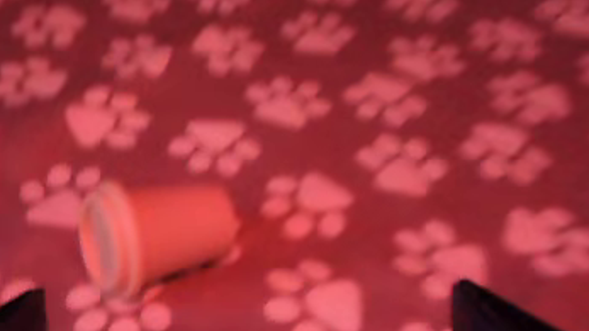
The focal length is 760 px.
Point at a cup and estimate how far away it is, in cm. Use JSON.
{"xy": [143, 235], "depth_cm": 22.4}
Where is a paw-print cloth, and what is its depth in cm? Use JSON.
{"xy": [448, 43], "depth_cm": 35.0}
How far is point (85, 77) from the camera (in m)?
0.321
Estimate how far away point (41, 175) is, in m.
0.279
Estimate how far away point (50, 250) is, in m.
0.254
